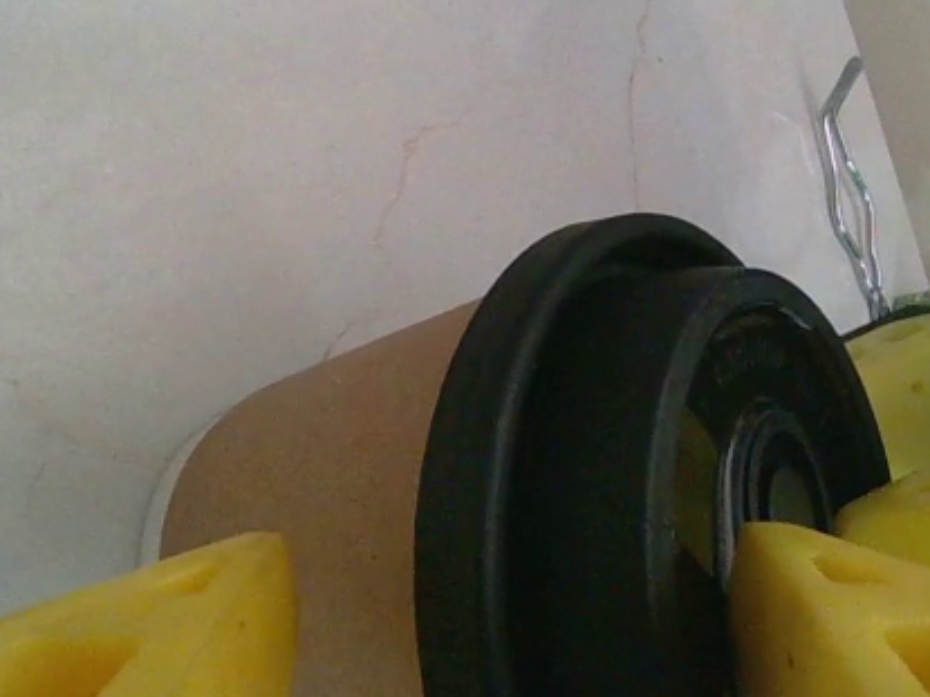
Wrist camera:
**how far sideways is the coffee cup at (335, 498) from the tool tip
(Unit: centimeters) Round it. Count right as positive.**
-2

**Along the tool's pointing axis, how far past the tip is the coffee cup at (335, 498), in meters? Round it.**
0.02

